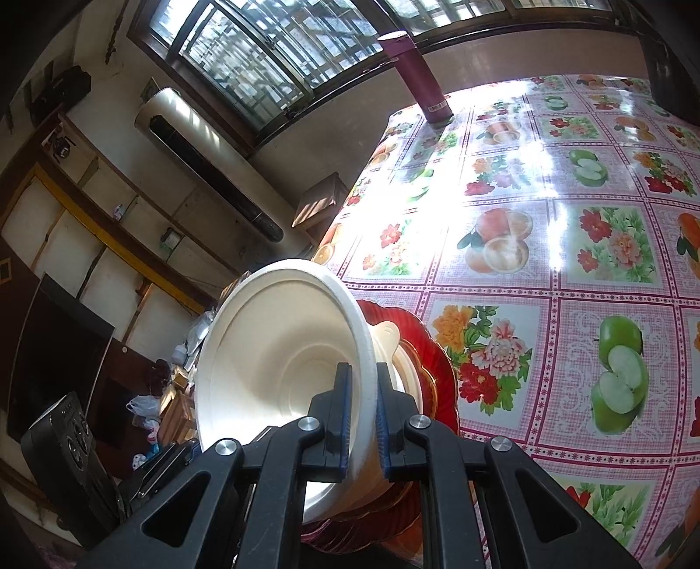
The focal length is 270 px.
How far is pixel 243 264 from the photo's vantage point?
1.962 m

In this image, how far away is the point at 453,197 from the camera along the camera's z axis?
1.002 feet

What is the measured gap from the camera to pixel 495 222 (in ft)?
0.814

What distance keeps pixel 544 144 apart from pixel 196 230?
1998 mm

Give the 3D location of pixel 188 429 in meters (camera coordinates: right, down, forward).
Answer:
(-0.795, 0.603, 0.981)

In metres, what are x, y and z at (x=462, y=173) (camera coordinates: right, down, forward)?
(0.145, -0.176, 0.321)

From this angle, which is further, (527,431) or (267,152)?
(267,152)

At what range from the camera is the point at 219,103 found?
138.9 cm

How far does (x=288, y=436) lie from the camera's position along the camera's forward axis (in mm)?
72

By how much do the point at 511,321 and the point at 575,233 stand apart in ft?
0.369

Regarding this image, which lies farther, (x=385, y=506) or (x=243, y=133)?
(x=243, y=133)

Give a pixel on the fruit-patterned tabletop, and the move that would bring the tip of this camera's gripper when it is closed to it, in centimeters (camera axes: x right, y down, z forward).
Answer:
[547,245], offset (17.3, -8.7, 6.9)

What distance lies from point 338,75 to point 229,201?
3.598 feet

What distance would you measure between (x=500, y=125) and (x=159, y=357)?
220.2cm

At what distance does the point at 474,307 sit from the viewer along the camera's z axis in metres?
0.216

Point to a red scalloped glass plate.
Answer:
[433, 355]

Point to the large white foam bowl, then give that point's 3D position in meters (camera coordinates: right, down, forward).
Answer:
[280,350], at (-0.054, 0.035, 0.183)

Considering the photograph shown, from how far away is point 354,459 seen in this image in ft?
0.301

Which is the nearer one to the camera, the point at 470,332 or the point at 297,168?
the point at 470,332

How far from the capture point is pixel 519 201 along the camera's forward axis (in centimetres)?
24.1
